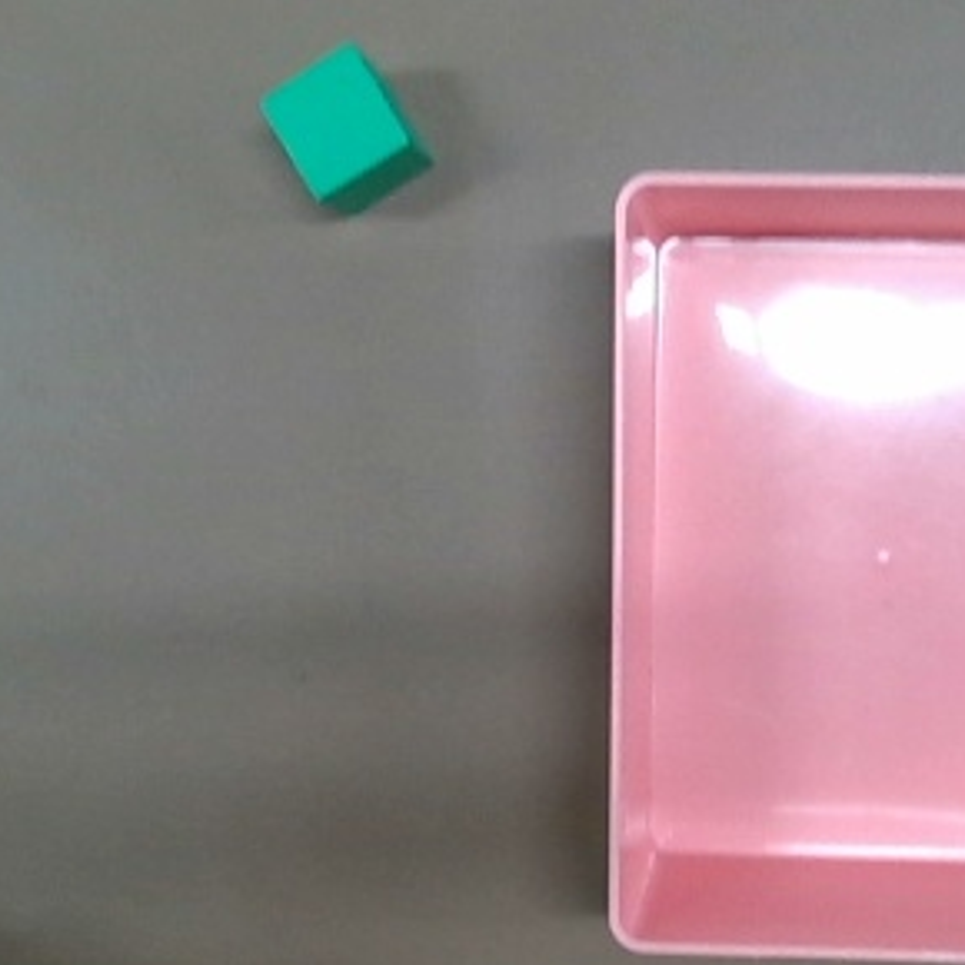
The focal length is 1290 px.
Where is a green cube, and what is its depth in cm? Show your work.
Location: (334, 118)
Edge pixels: (293, 164), (394, 100)
Span in the image = √((394 − 293)² + (164 − 100)²) = 120 px
Physical span ≈ 5.2 cm
Depth = focal length × physical span / span in the image = 1290 × 5.2 / 120 = 55.9 cm
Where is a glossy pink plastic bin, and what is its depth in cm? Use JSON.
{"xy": [926, 404], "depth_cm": 60.3}
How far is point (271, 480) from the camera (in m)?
0.629
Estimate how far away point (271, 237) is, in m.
0.608
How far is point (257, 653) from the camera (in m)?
0.645
